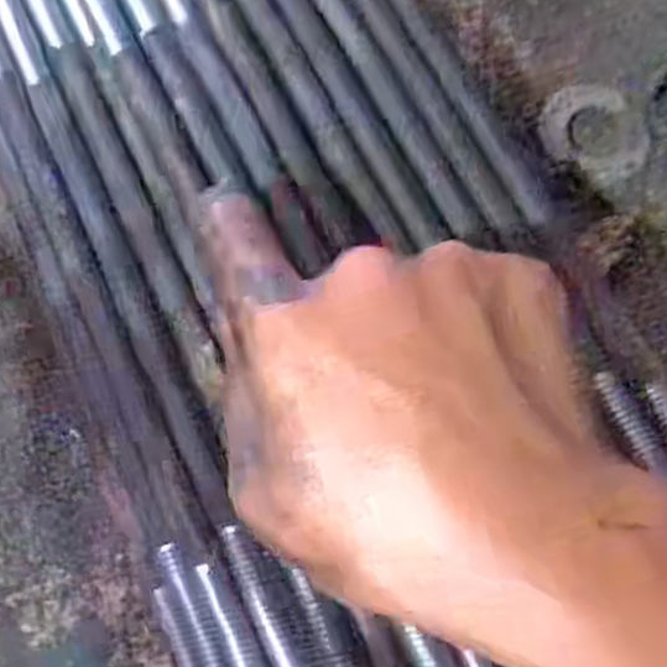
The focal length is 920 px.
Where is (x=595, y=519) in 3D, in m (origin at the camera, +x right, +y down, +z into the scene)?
(0.060, 0.044, 0.222)

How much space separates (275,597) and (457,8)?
0.875 feet

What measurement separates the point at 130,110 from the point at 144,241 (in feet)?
0.15

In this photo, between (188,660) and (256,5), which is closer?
(188,660)

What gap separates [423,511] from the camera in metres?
0.22

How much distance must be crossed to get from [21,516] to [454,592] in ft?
0.51

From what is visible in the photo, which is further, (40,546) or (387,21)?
(387,21)

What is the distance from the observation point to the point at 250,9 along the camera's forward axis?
0.35 meters

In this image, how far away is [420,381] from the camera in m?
0.23

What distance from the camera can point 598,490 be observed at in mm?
226

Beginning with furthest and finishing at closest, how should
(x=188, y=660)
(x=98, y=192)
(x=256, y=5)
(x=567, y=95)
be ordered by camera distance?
(x=567, y=95)
(x=256, y=5)
(x=98, y=192)
(x=188, y=660)

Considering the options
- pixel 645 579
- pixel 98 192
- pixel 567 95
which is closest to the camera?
pixel 645 579

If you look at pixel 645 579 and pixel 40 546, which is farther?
pixel 40 546

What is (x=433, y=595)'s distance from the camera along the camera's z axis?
0.720ft

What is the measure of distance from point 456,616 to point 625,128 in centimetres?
25.3

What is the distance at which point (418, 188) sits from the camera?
32.7cm

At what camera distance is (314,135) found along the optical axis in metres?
0.33

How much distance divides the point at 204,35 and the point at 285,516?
187 millimetres

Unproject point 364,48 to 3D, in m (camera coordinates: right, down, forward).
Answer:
(0.008, -0.095, 0.350)

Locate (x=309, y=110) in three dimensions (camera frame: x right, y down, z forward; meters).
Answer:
(-0.010, -0.073, 0.334)

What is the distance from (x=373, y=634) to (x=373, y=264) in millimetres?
105

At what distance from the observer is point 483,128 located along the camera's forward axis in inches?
13.37

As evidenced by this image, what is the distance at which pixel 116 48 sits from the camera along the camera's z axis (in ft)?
1.08
